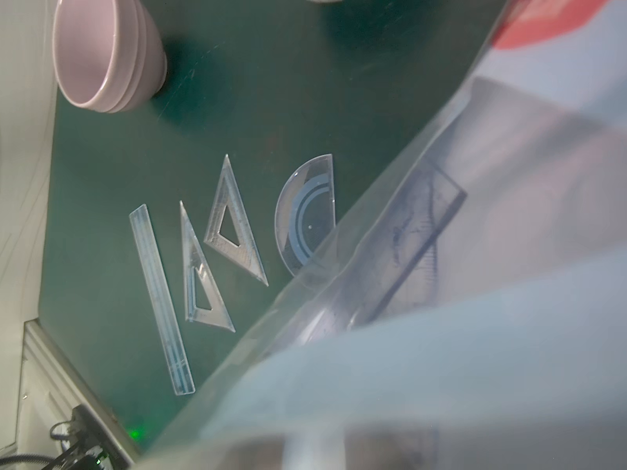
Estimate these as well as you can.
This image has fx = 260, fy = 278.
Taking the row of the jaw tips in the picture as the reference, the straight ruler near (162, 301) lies above it.
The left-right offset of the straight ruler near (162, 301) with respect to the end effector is 7.0 in left.
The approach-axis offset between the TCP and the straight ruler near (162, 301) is 7.1 in.
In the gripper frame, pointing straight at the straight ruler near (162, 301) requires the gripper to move down.
